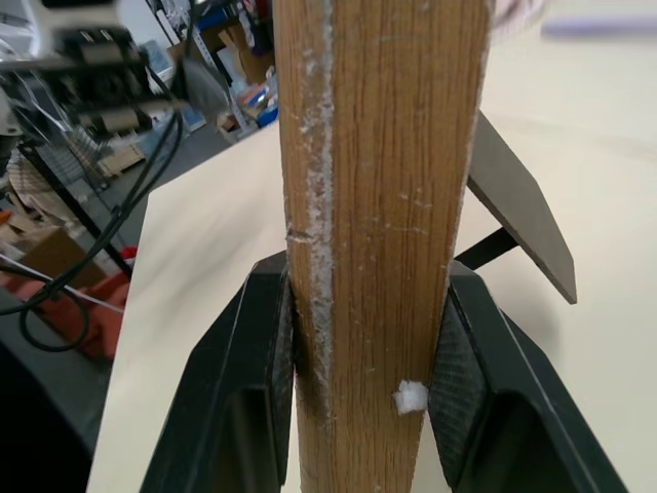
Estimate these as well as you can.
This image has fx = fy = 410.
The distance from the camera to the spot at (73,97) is 209 mm.
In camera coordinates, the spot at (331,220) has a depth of 64 mm.
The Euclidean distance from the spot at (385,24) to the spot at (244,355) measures 52 mm.
